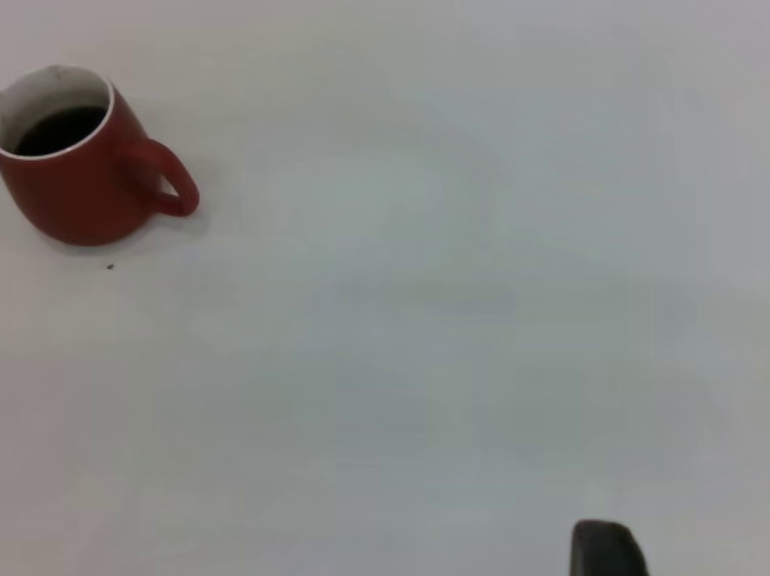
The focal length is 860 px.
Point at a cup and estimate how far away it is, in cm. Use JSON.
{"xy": [75, 166], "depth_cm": 51.6}
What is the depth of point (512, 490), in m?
0.492
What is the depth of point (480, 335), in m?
0.543
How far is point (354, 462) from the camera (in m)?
0.501
